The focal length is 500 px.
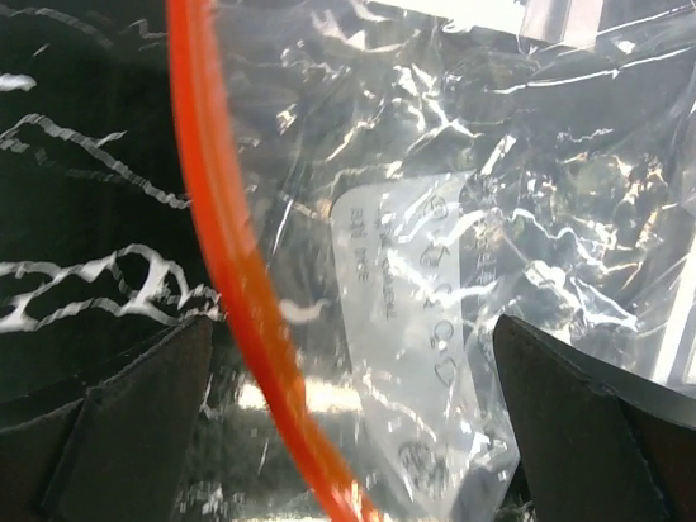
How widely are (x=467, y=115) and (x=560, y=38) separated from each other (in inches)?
1.97

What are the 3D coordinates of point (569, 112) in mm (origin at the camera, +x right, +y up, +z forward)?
(92, 62, 204)

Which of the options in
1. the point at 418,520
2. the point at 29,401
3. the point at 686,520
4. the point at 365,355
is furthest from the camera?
the point at 418,520

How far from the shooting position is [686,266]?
0.227 metres

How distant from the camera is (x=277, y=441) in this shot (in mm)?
211

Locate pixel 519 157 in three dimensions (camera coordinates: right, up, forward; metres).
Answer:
(0.071, 0.043, 0.203)

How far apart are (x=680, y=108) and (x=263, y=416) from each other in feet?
0.742

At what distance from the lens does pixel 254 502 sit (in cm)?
21.6

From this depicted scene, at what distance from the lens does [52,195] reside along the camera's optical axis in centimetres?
17.6

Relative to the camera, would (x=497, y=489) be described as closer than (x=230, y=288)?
No

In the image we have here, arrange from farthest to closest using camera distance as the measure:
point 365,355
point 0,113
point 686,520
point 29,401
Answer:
1. point 365,355
2. point 0,113
3. point 29,401
4. point 686,520

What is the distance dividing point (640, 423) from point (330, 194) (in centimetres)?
13.9

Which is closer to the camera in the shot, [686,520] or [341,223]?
[686,520]

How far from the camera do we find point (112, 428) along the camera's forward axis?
0.086m

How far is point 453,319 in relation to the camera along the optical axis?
21.3 cm

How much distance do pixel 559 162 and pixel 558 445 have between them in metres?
0.142

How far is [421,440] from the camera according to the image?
0.726 feet

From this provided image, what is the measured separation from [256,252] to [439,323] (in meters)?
0.082

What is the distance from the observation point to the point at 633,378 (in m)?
0.100

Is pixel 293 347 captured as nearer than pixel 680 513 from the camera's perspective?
No

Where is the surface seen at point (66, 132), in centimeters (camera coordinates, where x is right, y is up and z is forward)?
(-9.8, 4.5, 17.3)

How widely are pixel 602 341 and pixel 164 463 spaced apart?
200 mm

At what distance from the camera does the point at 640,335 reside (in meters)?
0.232
